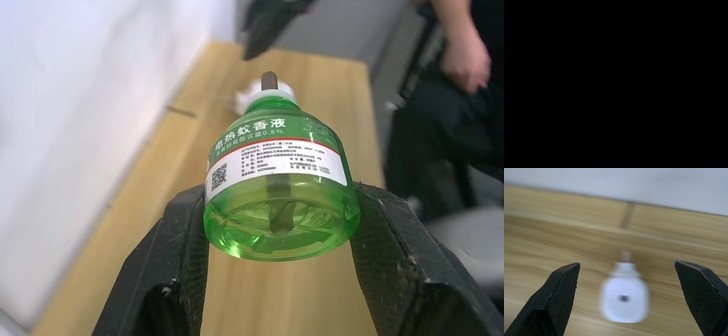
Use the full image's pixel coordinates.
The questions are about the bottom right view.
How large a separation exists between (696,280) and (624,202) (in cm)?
18.5

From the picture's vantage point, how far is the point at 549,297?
6.0 cm

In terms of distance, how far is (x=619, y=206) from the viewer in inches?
9.05

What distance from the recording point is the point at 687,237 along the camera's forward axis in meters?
0.211

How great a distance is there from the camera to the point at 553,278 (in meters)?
0.072

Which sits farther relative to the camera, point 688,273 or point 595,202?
point 595,202

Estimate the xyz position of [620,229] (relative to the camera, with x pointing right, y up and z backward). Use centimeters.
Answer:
(0.7, 3.8, -22.6)

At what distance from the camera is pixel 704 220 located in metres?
0.211

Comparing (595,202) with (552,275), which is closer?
(552,275)

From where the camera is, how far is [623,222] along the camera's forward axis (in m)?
0.227

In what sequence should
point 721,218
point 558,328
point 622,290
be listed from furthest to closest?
point 721,218
point 622,290
point 558,328

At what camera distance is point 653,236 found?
21.7cm

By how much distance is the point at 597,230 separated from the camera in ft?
0.758

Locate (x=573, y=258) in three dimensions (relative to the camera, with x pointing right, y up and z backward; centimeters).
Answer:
(-7.2, -1.0, -22.9)

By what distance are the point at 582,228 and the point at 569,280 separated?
0.166m

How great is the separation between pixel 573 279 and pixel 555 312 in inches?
1.09
